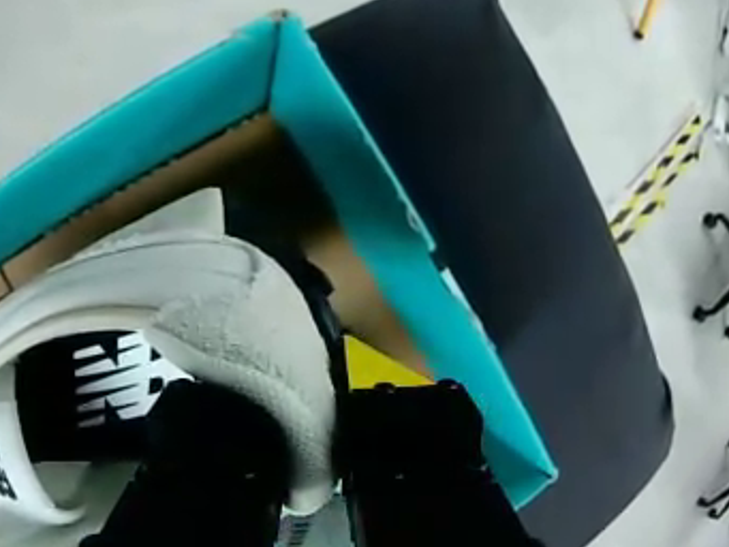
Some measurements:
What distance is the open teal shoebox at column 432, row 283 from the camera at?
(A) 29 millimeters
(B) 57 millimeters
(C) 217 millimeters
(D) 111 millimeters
C
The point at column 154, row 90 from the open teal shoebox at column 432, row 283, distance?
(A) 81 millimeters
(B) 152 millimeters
B
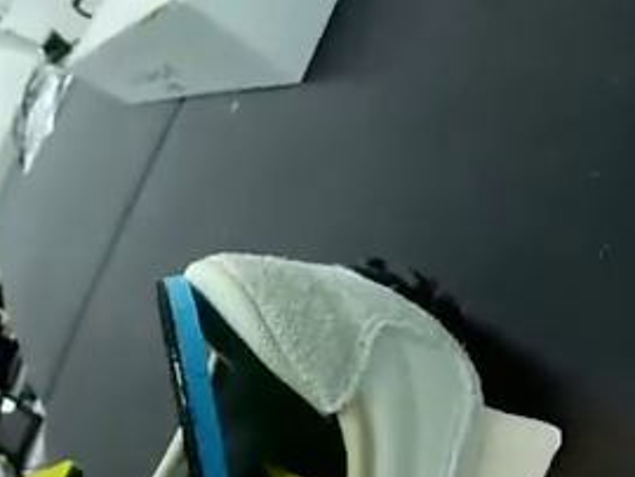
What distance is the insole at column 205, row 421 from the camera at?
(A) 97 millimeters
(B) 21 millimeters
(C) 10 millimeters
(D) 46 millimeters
A
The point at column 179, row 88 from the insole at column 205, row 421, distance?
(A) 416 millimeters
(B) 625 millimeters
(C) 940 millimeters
A
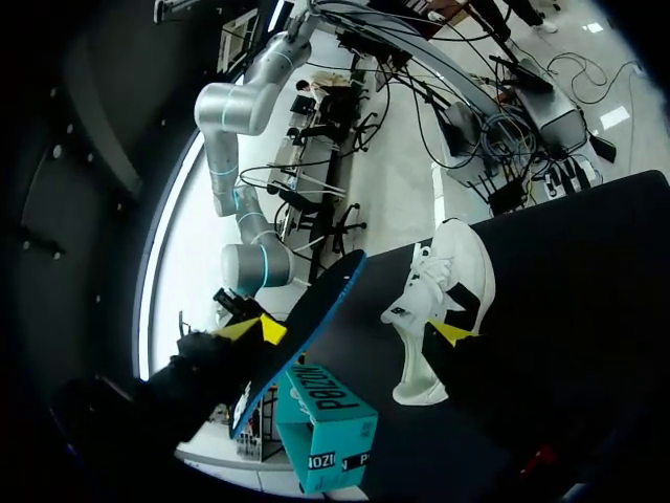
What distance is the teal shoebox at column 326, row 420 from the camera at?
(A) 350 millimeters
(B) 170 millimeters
A
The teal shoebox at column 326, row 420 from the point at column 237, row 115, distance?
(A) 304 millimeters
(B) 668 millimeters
B
